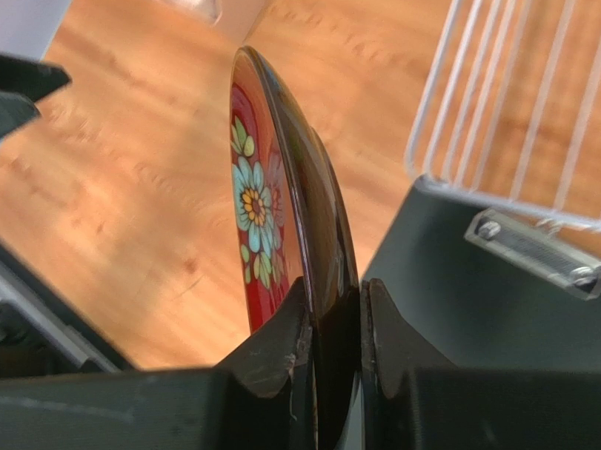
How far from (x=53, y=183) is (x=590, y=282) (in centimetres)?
57.1

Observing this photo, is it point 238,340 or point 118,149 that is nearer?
point 238,340

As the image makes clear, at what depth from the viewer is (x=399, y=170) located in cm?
40.0

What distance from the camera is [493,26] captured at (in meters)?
0.38

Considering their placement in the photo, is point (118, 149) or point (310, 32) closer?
point (310, 32)

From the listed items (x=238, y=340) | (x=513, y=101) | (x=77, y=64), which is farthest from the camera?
(x=77, y=64)

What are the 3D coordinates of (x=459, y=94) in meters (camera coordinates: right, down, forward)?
(0.132, -0.108, 0.386)

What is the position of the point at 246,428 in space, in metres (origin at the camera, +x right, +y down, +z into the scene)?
(-0.005, 0.019, 0.046)

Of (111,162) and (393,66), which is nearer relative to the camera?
(393,66)

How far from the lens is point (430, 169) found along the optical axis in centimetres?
38.7

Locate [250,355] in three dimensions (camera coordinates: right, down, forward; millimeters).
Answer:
(-9, 24, 87)

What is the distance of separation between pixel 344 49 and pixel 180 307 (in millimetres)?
293

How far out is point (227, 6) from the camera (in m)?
0.46

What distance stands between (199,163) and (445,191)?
251 mm

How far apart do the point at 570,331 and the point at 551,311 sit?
0.71 inches

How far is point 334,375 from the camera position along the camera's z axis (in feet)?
0.37

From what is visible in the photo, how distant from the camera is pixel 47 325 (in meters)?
0.55

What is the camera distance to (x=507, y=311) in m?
0.34

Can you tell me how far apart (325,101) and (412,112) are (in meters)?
0.08

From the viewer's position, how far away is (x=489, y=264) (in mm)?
355

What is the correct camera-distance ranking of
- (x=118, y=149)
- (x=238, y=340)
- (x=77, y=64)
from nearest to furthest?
(x=238, y=340) < (x=118, y=149) < (x=77, y=64)

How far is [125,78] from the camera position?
0.56 meters

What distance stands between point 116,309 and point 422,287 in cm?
32.4
